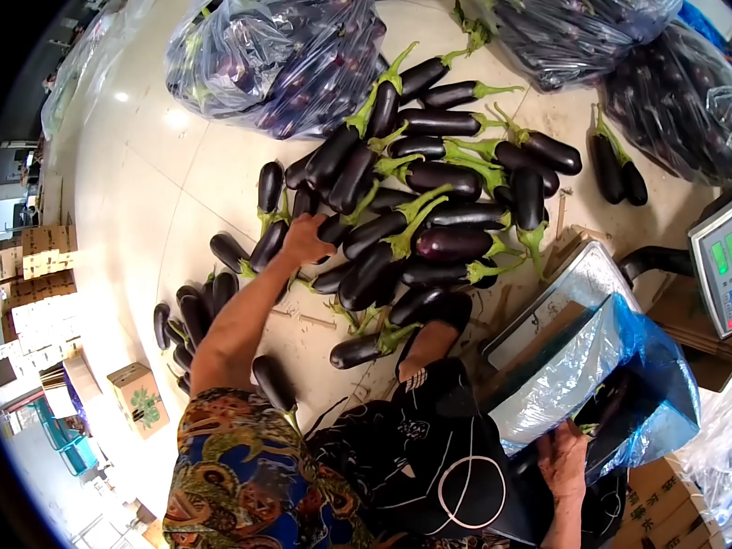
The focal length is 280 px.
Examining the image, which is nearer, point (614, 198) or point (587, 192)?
point (614, 198)

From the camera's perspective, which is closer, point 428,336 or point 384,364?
point 428,336

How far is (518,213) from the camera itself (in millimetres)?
422

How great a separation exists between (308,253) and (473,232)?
0.29 metres

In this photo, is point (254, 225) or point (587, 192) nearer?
point (587, 192)

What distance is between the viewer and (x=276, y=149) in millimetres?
622

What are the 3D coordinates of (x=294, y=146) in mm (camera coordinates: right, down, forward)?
(-178, -304, 609)

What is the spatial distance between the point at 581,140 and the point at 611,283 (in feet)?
1.09

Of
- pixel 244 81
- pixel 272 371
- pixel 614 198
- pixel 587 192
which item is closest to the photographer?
pixel 244 81

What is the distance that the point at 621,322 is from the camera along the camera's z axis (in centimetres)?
21.7

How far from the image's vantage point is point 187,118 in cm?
69.3

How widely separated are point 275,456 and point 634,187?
30.52 inches

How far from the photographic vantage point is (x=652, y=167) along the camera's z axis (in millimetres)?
379

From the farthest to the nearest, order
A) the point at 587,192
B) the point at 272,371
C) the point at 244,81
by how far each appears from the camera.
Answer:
the point at 272,371 → the point at 587,192 → the point at 244,81

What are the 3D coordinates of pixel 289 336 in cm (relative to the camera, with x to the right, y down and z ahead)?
(-19.7, 15.6, 68.9)

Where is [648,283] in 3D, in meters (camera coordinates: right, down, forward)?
(0.695, 0.020, 0.429)

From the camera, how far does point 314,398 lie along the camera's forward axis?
0.72 meters

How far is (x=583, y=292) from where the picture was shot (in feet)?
1.37

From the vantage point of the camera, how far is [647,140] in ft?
1.09

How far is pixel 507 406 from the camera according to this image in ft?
0.87

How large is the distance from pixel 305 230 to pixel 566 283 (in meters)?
0.49

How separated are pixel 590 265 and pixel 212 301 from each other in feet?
2.84

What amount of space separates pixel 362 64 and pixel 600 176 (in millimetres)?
552
